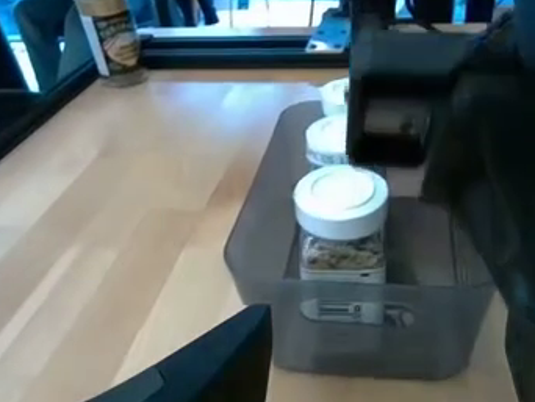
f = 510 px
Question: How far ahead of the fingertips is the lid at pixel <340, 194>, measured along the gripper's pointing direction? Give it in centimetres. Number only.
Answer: 13.4

